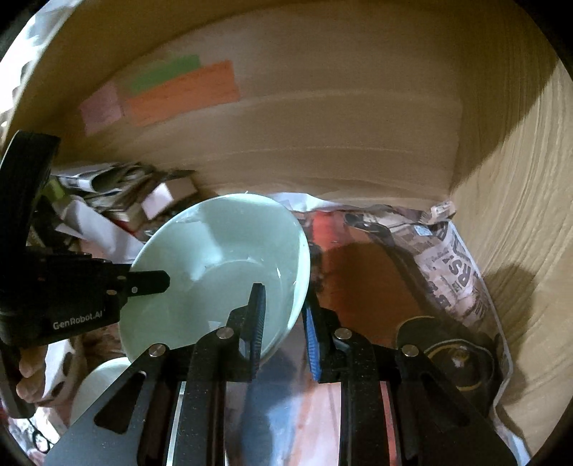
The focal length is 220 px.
Prompt: Along the camera's depth axis, how much farther is the point at x=140, y=311 than the point at x=159, y=347 in m? A rough figure will do. Answer in a sentence.
Response: The point at x=140, y=311 sits 0.08 meters further back.

Prompt: which is deeper the point at x=285, y=400 or the point at x=374, y=169
Answer in a sentence.
Response: That would be the point at x=374, y=169.

Prompt: Please determine whether the point at x=151, y=285 is closer to the camera than the point at x=437, y=323.
Response: Yes.

Prompt: Find the distance between the point at x=203, y=143 and the camera. (in m) A rough figure will do. Tell me briefly.
Response: 0.31 meters from the camera.

